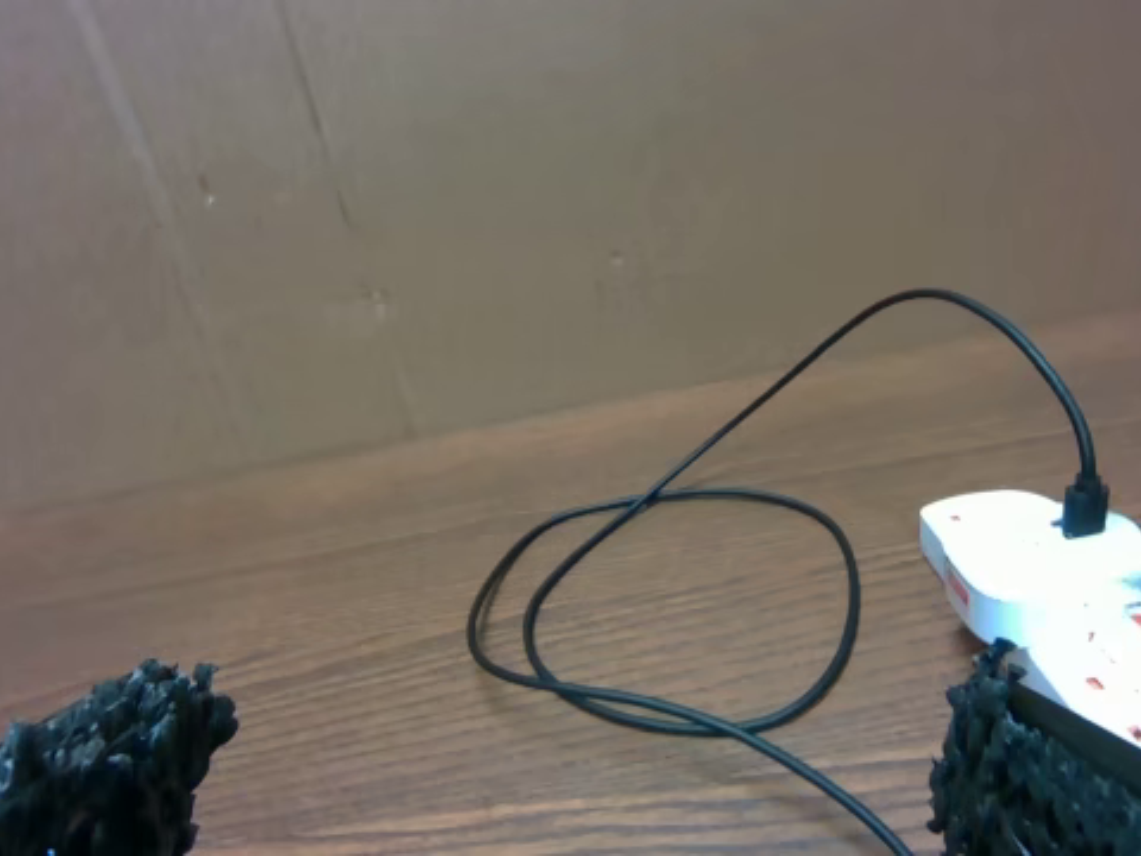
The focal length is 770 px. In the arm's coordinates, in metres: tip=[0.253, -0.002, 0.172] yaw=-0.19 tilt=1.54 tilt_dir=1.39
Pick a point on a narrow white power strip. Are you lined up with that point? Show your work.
Narrow white power strip: pixel (1047, 590)
Spot straight below the gripper: below the image
Error right in the image ≈ 0.144 m
Error up in the image ≈ 0.155 m
Image right, in the arm's axes = (cos(yaw), sin(yaw)) = (cos(-0.19), sin(-0.19)) = (0.982, -0.189)
Image up, in the arm's axes = (-sin(yaw), cos(yaw)) = (0.189, 0.982)
Move = error right × image right + error up × image up = 0.144 × (0.982, -0.189) + 0.155 × (0.189, 0.982) = (0.171, 0.125) m
New position = tip + move = (0.253, -0.002) + (0.171, 0.125) = (0.424, 0.123) m
Distance to move = √(0.171² + 0.125²) = 0.212 m
Lined up (within 0.02 m)? 0.212 ≥ 0.02, so no
